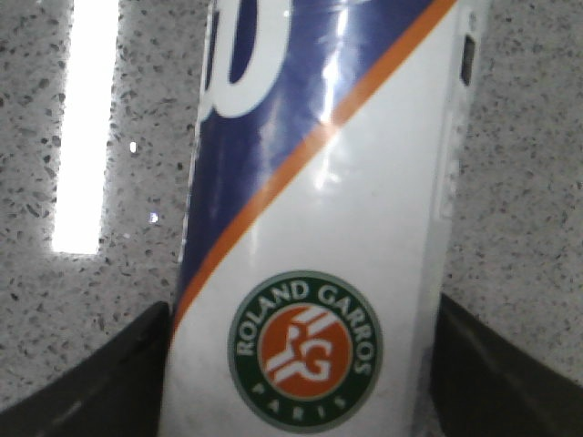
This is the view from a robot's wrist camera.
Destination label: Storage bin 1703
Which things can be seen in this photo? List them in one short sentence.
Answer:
There is a white, blue and orange tennis ball can, a grey speckled surface and dark gripper fingers.
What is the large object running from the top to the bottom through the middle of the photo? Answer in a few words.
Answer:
A tennis ball can
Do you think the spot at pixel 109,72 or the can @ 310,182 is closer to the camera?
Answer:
can @ 310,182
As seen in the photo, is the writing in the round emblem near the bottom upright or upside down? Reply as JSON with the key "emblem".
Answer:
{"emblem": "upright"}
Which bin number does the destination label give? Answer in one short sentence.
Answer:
The label gives bin number 1703.
